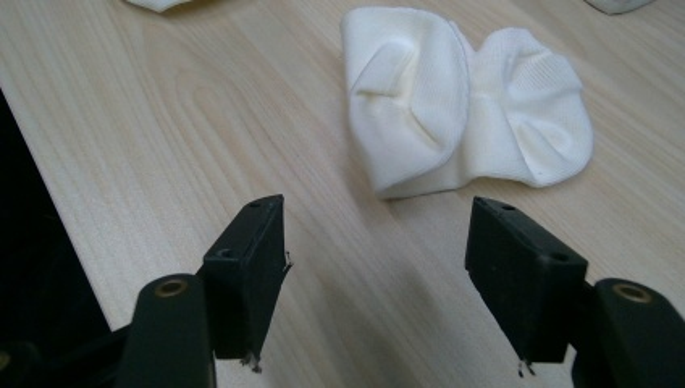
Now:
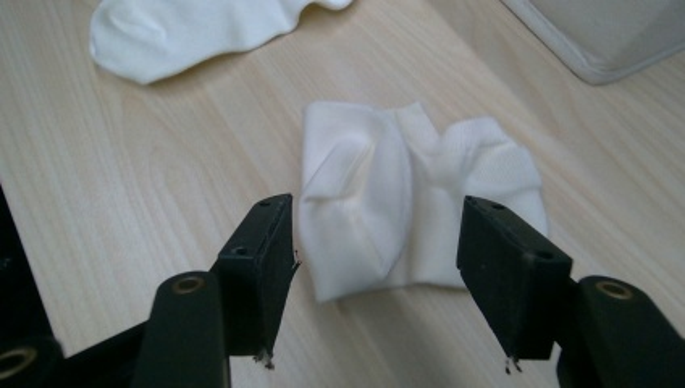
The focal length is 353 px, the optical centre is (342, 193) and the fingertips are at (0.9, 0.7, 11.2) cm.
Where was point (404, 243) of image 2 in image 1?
[460, 138]
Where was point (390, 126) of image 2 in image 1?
[438, 21]
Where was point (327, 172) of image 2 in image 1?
[377, 66]
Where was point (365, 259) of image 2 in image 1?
[421, 151]
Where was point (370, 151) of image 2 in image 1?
[415, 54]
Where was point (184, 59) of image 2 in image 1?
out of view
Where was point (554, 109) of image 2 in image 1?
[577, 34]
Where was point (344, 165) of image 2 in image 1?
[393, 63]
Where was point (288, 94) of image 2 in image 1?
[317, 23]
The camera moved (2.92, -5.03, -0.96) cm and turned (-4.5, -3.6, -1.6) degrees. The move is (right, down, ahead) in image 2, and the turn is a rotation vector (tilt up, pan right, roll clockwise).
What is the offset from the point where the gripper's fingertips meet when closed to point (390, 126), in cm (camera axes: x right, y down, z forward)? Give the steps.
Same point in image 1: (438, 21)
Lens distortion: small
Without the rotation = (438, 21) rotated by (4.5, 3.6, 1.6) degrees = (473, -15)
Disparity in y = -15 − 126 = -141 px
Pixels from centre = -15 − 193 = -208 px
Depth = (focal length × move down − pixels from centre × move ahead) ÷ disparity = (353 × (-5.03) − (-208) × (-0.96)) ÷ (-141) = (-1775.59 − 199.68) ÷ (-141) = -1975.27 ÷ (-141) = 14.0 cm
Right of the camera = (x − centre x) × depth ÷ focal length = (390 − 342) × 14.0 ÷ 353 = 1.9 cm
Down from the camera = (y − centre y) × depth ÷ focal length = (126 − 193) × 14.0 ÷ 353 = -2.7 cm
Offset = (right, down, depth) − fingertips = (1.9, -2.7, 14.0) − (0.9, 0.7, 11.2) = (1.0, -3.4, 2.8) cm
If I closed now, would that point be between the fingertips? no
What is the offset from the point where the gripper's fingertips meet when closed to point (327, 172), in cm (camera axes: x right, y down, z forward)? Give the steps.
Same point in image 1: (377, 66)
Lens distortion: small
Without the rotation = (377, 66) rotated by (4.5, 3.6, 1.6) degrees = (405, 34)
Disparity in y = 34 − 172 = -138 px
Pixels from centre = 34 − 193 = -159 px
Depth = (focal length × move down − pixels from centre × move ahead) ÷ disparity = (353 × (-5.03) − (-159) × (-0.96)) ÷ (-138) = (-1775.59 − 152.64) ÷ (-138) = -1928.23 ÷ (-138) = 14.0 cm
Right of the camera = (x − centre x) × depth ÷ focal length = (327 − 342) × 14.0 ÷ 353 = -0.6 cm
Down from the camera = (y − centre y) × depth ÷ focal length = (172 − 193) × 14.0 ÷ 353 = -0.8 cm
Offset = (right, down, depth) − fingertips = (-0.6, -0.8, 14.0) − (0.9, 0.7, 11.2) = (-1.5, -1.5, 2.8) cm
If I closed now, would that point be between the fingertips? no
